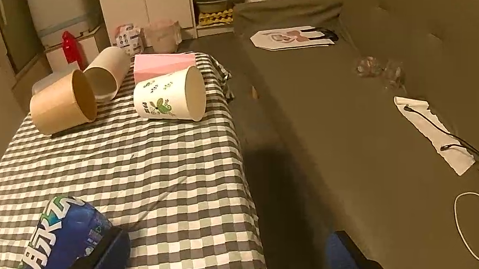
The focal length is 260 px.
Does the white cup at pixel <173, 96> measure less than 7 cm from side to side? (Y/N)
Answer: Y
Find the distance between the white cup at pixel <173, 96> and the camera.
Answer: approximately 30 cm
